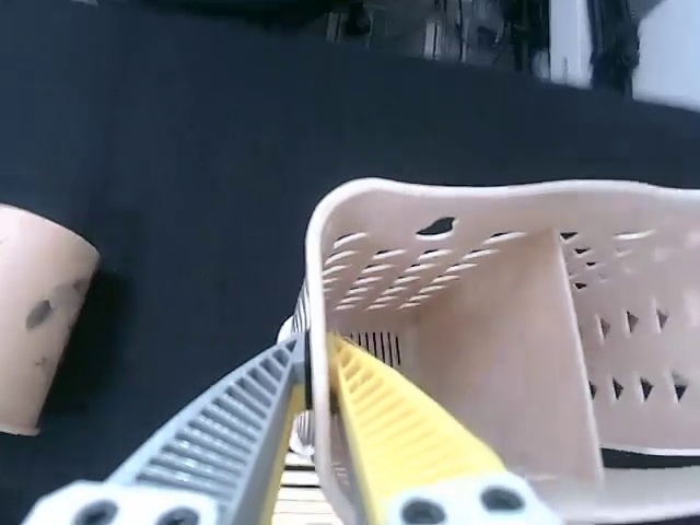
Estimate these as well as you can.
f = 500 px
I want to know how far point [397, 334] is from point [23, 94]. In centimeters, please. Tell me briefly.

In the real scene, point [397, 334] and point [23, 94] are separated by 24.4cm, point to point.

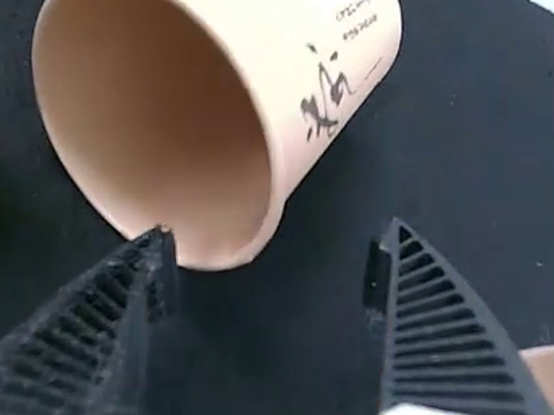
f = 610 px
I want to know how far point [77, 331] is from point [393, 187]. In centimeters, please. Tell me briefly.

In the real scene, point [77, 331] and point [393, 187] are separated by 14.3cm, point to point.

